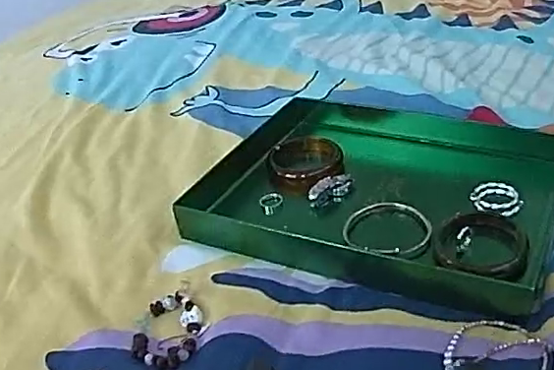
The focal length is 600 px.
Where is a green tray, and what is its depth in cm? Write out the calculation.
Position in the image: (425, 161)
Endpoints: (216, 164), (553, 232)
Apparent size = √((553 - 216)² + (232 - 164)²) = 344 px
Actual size ≈ 31.2 cm
Distance from the camera = focal length · actual size / apparent size = 600 · 31.2 / 344 = 54.4 cm
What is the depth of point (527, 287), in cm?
39.0
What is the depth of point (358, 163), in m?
0.589
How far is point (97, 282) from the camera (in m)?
0.469
